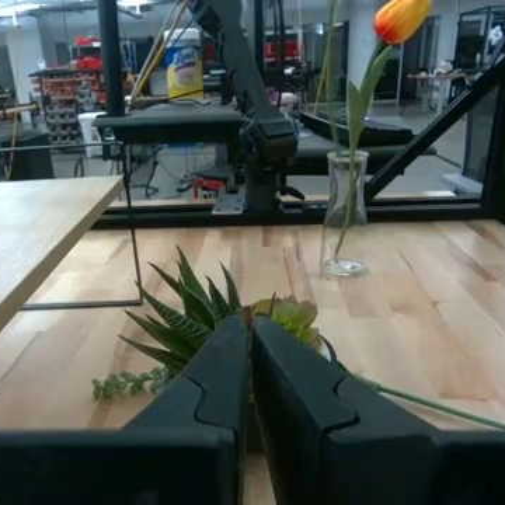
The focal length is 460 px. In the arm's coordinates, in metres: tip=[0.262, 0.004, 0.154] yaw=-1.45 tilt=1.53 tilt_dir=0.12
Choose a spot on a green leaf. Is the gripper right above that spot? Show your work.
Green leaf: at (162, 331)
Going straight down, the gripper lands: below the picture
Gap right in the picture: about -0.046 m
Gap up in the picture: about 0.167 m
Picture right, in the arm's axes = (cos(yaw), sin(yaw)) = (cos(-1.45), sin(-1.45)) = (0.121, -0.993)
Picture up, in the arm's axes = (-sin(yaw), cos(yaw)) = (0.993, 0.121)
Move = gap right * picture right + gap up * picture up = -0.046 * (0.121, -0.993) + 0.167 * (0.993, 0.121) = (0.160, 0.066) m
New position = tip + move = (0.262, 0.004) + (0.160, 0.066) = (0.422, 0.070) m
Distance to move = sqrt(0.160^2 + 0.066^2) = 0.173 m
Lined up (within 0.02 m)? 0.173 >= 0.02, so no
